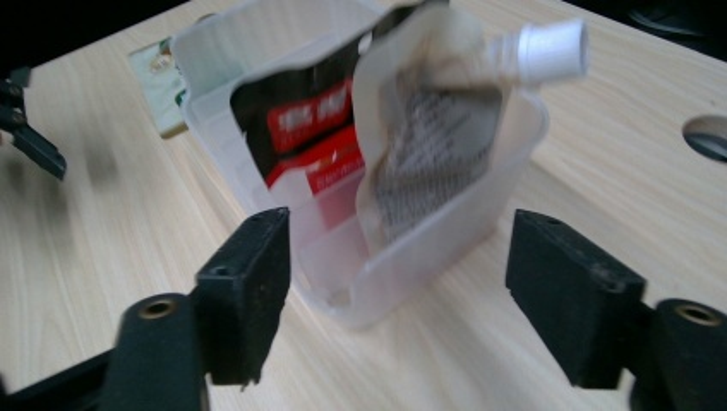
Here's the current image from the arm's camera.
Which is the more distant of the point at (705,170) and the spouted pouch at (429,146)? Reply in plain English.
The point at (705,170) is deeper.
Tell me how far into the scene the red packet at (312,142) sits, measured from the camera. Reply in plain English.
Roughly 182 mm from the viewpoint.
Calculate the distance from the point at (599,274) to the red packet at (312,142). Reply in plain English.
I'd say 140 mm.
